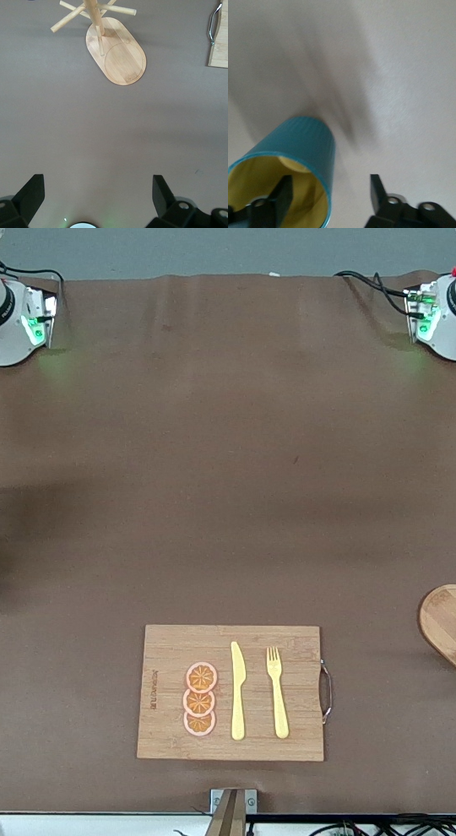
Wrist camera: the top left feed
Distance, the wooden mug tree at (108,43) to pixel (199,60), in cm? 28.9 cm.
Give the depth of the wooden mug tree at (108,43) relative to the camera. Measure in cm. 56.8 cm.
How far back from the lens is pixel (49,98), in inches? 23.9 in.
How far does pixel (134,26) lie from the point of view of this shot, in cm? 56.6 cm.
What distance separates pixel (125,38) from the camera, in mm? 565 mm.
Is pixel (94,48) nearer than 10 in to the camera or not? Nope.
